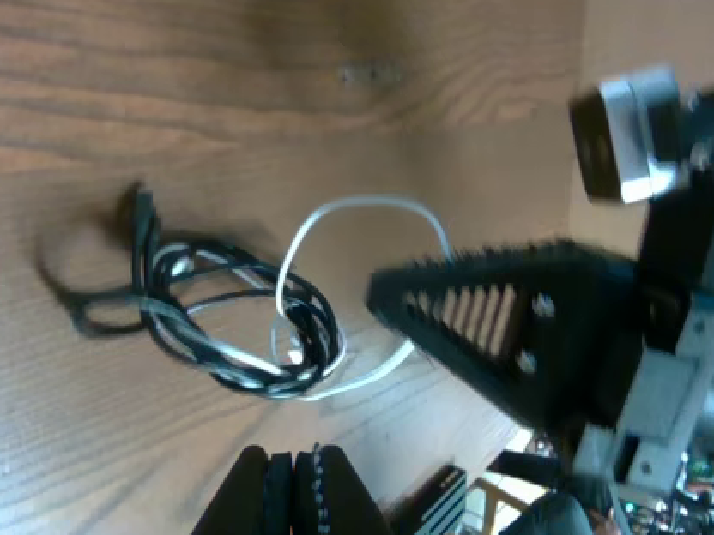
Is the spot at pixel x=405, y=318 farther from the camera than the spot at pixel x=417, y=105?
=> no
Which of the spot at pixel x=244, y=90 and the spot at pixel x=158, y=57 is at the front, depth-wise?
=> spot at pixel x=158, y=57
Estimate how far the spot at pixel x=541, y=511 lies from the spot at pixel x=158, y=57 in the physical scene. Report lengths in millimeters. A rough figure will do. Digits only.
=> 1809
How far does the camera sit from the spot at pixel x=102, y=419? Report lengths in millimeters. A rough figure will do. Digits only.
=> 288
Need depth of the spot at pixel x=661, y=263 from the camera. Report lengths in millimeters. A rough figure will do. Digits only.
=> 207
How far back from the lens is the spot at pixel x=541, y=511? Report lengths in millimeters. A rough figure will do. Digits only.
=> 1739
